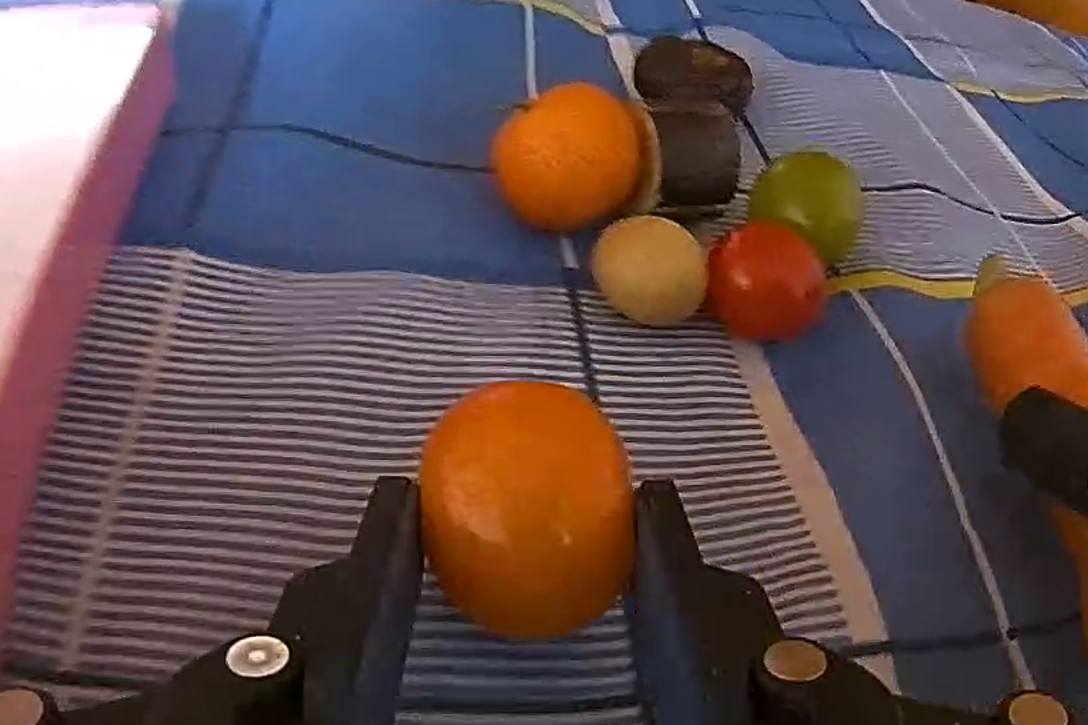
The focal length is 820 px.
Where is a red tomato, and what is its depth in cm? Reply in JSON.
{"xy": [766, 281], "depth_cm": 18.4}
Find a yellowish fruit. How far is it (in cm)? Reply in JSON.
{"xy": [650, 268], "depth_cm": 18.5}
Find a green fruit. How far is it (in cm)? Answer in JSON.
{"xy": [810, 201], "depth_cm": 20.4}
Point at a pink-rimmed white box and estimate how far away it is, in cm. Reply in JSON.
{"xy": [50, 319], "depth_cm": 13.5}
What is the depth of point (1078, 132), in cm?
33.4
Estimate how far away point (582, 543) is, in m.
0.10
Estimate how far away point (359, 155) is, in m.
0.22
